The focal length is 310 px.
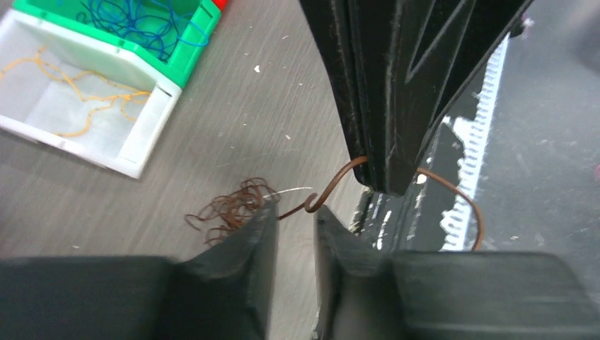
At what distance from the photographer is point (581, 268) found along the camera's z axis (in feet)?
1.26

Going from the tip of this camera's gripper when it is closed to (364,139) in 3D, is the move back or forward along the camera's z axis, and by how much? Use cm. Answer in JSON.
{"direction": "back", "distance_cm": 6.0}

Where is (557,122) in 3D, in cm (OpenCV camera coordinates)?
(37.2, -7.1, 43.4)

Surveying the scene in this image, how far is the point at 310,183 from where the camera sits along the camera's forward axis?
0.39 metres

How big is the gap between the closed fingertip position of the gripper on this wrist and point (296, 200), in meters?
0.23

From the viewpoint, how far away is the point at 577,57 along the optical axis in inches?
18.36

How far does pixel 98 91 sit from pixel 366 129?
0.42 meters

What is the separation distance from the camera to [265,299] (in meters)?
0.11

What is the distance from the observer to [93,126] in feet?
1.24

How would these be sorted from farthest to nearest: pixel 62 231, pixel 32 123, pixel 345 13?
pixel 32 123, pixel 62 231, pixel 345 13

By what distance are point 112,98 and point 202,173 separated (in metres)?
0.15

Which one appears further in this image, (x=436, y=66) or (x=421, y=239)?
(x=421, y=239)

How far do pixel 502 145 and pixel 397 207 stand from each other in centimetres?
17.9

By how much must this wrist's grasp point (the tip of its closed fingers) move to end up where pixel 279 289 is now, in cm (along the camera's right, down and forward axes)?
(-2.1, 11.8, 20.3)

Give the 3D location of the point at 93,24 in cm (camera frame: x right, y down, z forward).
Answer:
(-26.9, -19.3, 39.5)

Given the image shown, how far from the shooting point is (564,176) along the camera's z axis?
16.32 inches

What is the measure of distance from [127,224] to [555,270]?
39.7 centimetres

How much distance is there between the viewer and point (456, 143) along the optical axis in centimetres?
41.3

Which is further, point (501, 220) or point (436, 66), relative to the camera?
point (501, 220)

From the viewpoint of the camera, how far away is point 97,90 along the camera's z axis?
389 millimetres

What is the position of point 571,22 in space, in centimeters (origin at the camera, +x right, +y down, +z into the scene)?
(43.2, -23.8, 48.2)

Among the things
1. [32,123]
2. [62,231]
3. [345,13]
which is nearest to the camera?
[345,13]

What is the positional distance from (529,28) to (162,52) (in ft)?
1.80

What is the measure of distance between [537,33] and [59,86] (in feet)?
2.27

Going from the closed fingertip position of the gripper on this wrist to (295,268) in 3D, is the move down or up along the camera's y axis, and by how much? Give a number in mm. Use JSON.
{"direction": "down", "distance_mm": 96}

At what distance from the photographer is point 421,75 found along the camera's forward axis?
0.08m
